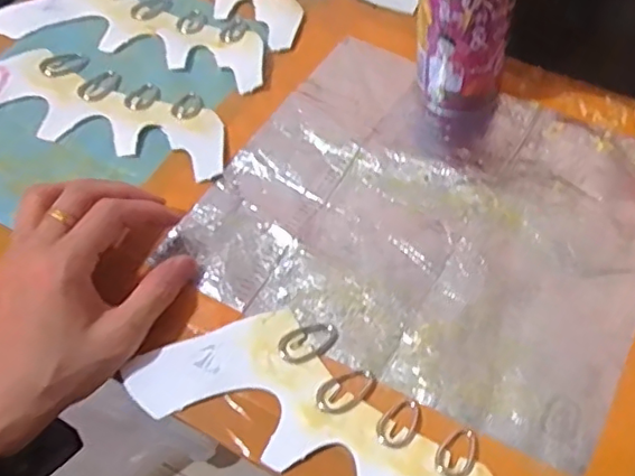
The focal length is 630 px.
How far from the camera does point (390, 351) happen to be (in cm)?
35.7

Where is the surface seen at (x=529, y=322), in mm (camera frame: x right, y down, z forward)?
(128, 51, 359)

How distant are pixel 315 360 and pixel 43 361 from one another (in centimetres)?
14.0

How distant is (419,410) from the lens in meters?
0.335

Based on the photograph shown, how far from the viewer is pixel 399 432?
1.082ft

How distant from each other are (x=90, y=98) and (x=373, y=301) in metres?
0.269

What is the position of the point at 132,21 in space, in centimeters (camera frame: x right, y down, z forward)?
(-14.1, -17.0, 54.4)

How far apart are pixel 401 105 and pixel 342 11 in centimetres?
11.2

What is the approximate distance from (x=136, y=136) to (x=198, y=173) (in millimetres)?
61

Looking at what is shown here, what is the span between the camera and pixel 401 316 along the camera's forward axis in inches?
14.44

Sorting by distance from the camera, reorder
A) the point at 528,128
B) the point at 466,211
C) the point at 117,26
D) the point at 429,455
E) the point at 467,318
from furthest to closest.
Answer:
the point at 117,26 → the point at 528,128 → the point at 466,211 → the point at 467,318 → the point at 429,455

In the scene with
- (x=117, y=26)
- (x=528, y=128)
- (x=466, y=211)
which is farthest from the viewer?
(x=117, y=26)

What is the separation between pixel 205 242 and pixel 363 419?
6.13 inches

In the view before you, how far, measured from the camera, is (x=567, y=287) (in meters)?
0.368

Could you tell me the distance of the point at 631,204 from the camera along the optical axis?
1.286 ft

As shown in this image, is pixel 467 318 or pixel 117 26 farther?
pixel 117 26

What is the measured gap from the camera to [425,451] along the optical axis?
32.3 centimetres

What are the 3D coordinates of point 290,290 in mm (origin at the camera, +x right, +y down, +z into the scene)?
(-14, 33, 389)

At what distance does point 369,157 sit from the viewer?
0.438m

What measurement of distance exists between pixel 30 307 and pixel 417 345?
206 mm

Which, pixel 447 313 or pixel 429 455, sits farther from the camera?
pixel 447 313

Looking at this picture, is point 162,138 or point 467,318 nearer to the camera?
point 467,318

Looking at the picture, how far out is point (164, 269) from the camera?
1.244 feet
